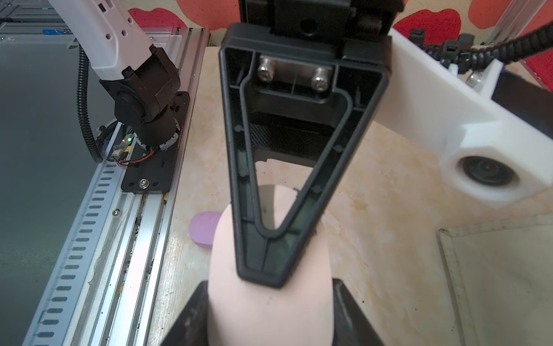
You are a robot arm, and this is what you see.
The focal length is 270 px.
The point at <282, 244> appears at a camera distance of 8cm.
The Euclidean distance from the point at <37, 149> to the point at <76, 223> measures 17cm.
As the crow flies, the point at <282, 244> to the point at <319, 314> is 2cm.
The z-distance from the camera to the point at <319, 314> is 8cm.
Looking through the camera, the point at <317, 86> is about 10cm away.
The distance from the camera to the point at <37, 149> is 43cm.
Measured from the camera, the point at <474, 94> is 11cm away.
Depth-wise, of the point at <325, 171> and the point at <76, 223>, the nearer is the point at <325, 171>.
